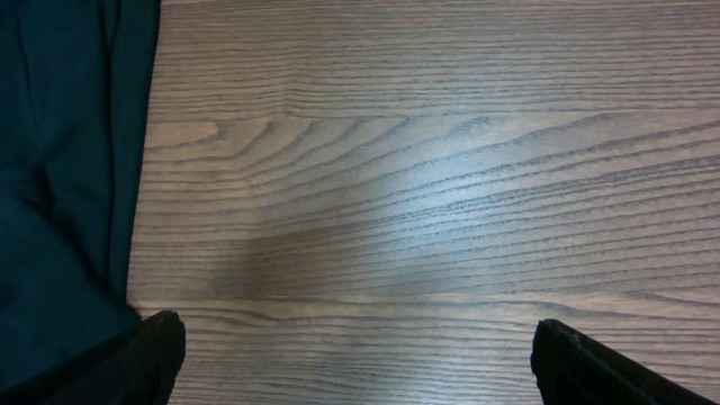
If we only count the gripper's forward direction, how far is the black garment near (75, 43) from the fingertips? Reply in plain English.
That'd be 19.8 centimetres.
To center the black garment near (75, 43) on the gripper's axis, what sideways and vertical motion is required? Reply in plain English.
19.4 centimetres to the left and 6.2 centimetres up in the gripper's frame.
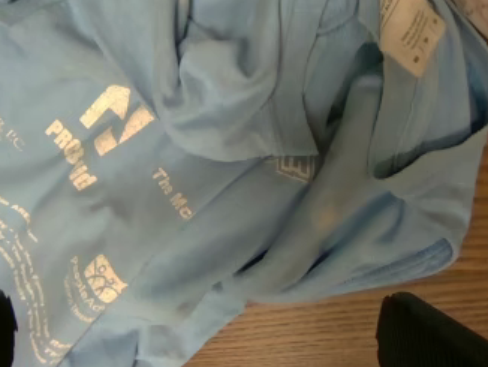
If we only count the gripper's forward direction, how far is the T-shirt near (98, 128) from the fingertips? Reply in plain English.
That'd be 19.0 centimetres.
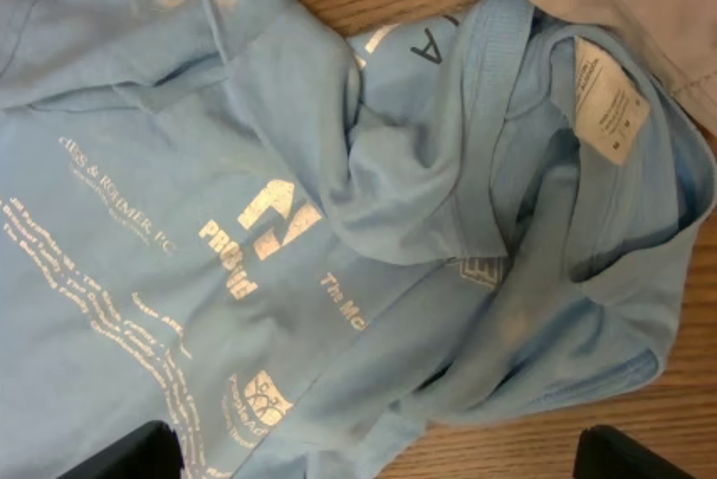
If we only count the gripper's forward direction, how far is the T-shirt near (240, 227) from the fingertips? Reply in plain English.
That'd be 19.2 centimetres.
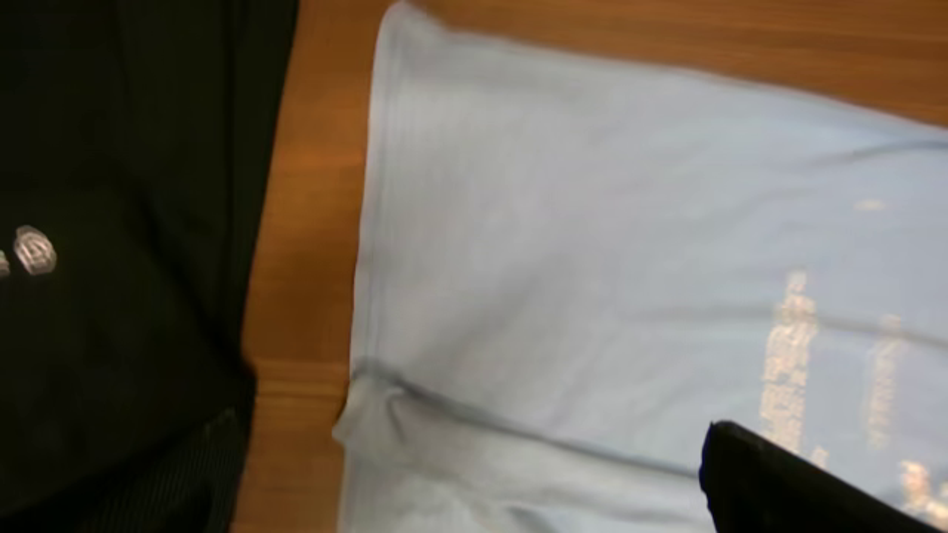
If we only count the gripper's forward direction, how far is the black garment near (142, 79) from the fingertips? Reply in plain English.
That'd be 20.3 centimetres.
